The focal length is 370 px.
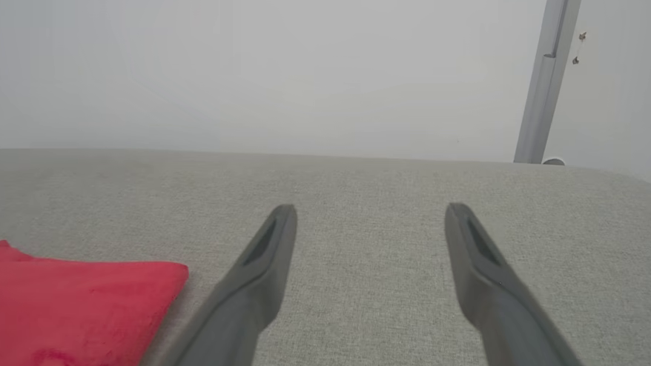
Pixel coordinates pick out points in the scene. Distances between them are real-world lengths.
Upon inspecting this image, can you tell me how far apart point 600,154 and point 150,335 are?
754 mm

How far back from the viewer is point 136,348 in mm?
240

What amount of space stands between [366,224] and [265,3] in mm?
403

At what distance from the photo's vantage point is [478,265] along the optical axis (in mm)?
81

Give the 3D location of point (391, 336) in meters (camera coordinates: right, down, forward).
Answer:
(0.045, 0.102, 0.252)

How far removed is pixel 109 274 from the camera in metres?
0.271

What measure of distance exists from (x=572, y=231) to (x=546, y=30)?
36.7cm

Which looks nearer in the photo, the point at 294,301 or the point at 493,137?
the point at 294,301

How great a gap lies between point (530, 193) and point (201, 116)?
554 mm

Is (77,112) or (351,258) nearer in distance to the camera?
(351,258)

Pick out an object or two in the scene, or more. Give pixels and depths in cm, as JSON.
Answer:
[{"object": "garment", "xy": [15, 338], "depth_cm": 22.1}]

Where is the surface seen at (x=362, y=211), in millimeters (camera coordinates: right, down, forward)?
(37, 28, 368)

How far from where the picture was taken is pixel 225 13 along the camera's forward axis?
57.9cm

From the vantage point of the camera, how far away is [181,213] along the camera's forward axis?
387 millimetres

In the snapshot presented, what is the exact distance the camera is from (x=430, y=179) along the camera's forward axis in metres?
0.416

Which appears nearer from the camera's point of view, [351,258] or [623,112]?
[351,258]

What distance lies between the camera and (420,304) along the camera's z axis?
0.270 meters

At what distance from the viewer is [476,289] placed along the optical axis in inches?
3.16
